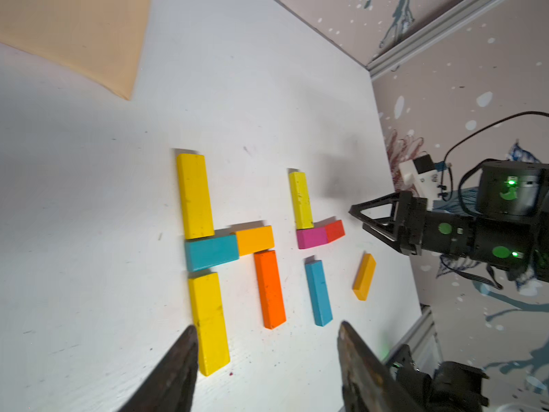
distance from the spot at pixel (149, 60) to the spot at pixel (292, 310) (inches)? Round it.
My estimate is 14in.
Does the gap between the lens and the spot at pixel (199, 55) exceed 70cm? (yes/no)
No
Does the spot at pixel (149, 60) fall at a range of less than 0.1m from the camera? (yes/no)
No
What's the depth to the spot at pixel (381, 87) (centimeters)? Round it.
80cm from the camera.
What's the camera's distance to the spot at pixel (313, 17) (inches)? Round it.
Estimated at 23in.
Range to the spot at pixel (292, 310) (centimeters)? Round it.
Approximately 34cm.
